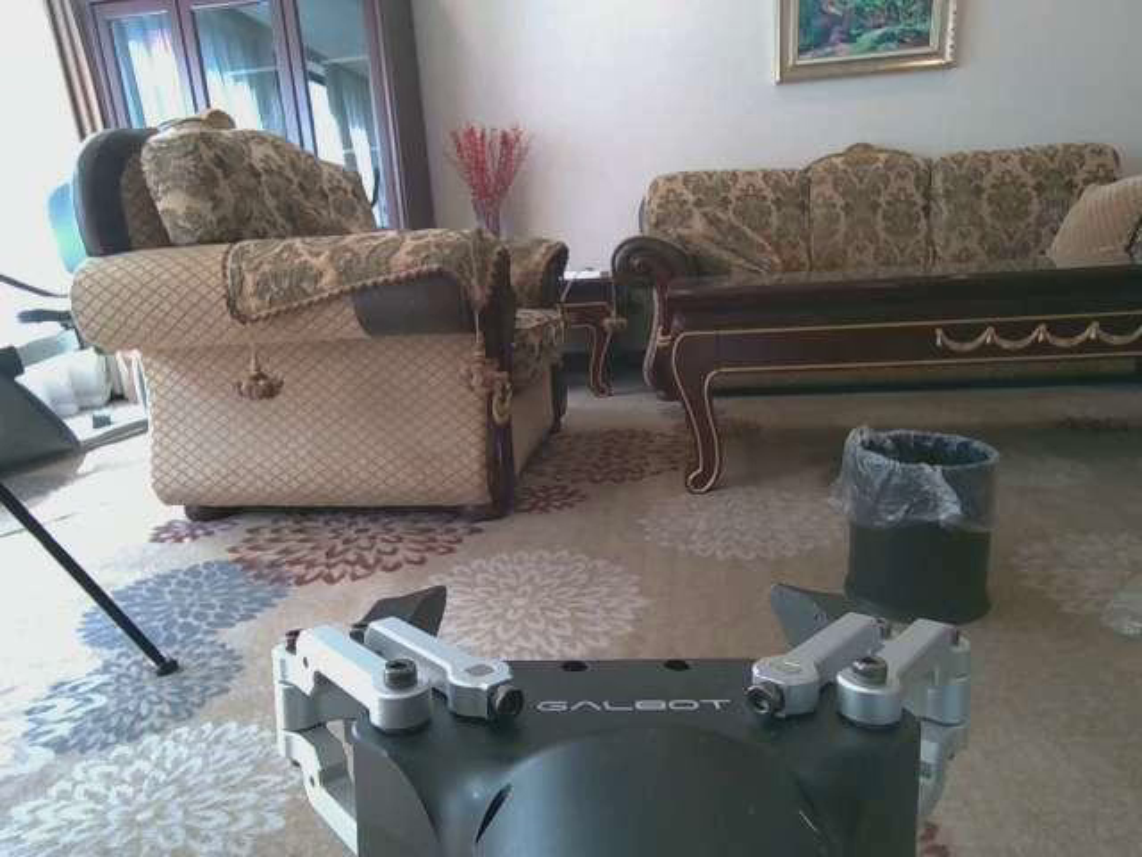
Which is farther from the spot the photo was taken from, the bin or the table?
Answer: The table.
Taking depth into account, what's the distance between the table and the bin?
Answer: ~71 centimeters.
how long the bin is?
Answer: ~32 centimeters.
